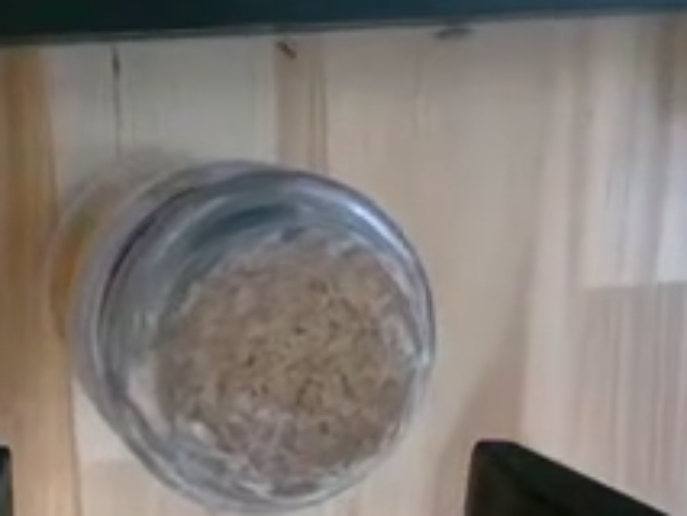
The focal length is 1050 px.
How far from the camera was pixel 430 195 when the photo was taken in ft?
0.586

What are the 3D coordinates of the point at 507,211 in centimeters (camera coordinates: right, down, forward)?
(2.6, -0.8, 18.5)

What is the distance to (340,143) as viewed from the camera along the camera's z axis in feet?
0.563

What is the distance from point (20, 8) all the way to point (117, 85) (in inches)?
1.04

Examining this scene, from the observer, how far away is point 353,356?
113mm

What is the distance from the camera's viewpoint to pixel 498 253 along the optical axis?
18.5 centimetres

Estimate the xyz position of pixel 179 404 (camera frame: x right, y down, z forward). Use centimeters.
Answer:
(-1.7, 1.5, 10.8)

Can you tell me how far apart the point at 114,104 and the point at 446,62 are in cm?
5.5

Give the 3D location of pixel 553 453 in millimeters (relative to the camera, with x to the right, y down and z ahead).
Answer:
(36, 35, 194)

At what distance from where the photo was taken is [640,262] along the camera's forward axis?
0.196 meters

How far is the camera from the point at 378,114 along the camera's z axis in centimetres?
17.3

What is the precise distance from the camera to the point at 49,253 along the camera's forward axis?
15.5cm

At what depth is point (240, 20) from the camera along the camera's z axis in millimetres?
144

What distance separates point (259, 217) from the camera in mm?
110

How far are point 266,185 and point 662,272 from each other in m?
0.107

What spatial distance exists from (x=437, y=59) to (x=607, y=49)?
31mm

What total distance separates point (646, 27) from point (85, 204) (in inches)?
3.94

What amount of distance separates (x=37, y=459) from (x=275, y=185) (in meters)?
0.073
